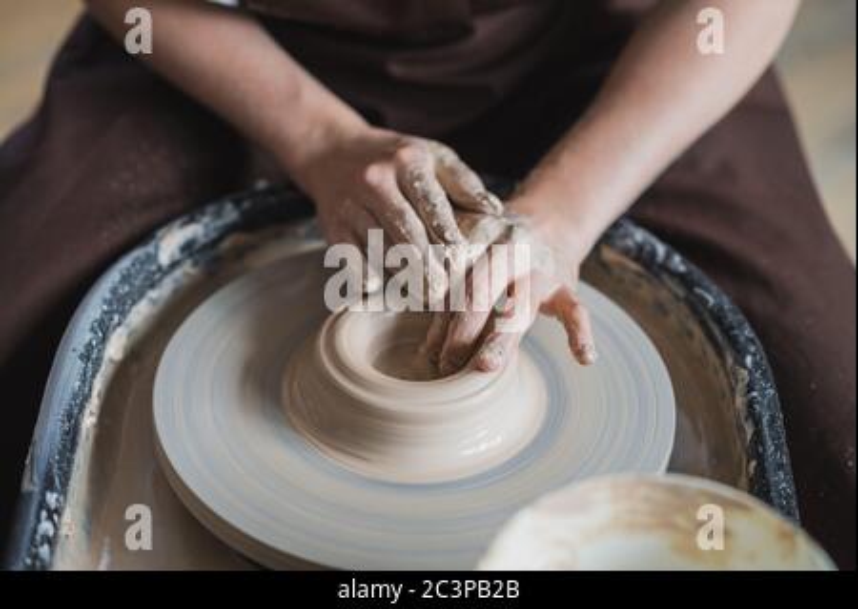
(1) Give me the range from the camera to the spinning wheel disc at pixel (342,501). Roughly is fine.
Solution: 40 in.
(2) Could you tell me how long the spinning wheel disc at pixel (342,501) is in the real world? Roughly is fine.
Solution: 13 in.
